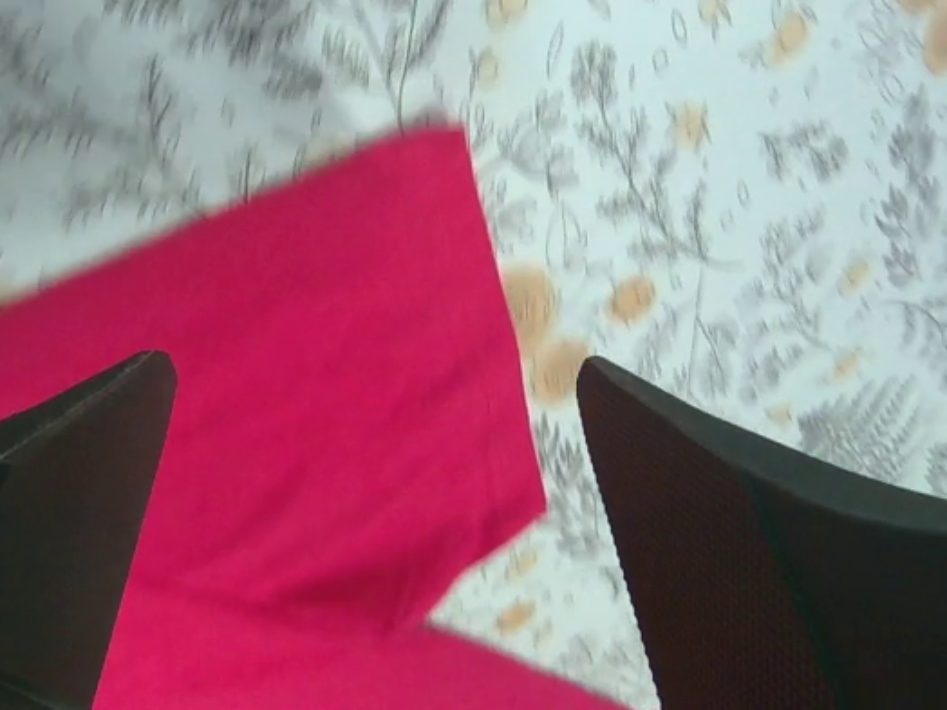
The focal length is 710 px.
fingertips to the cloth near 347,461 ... 11 centimeters.
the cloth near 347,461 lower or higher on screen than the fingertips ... Lower.
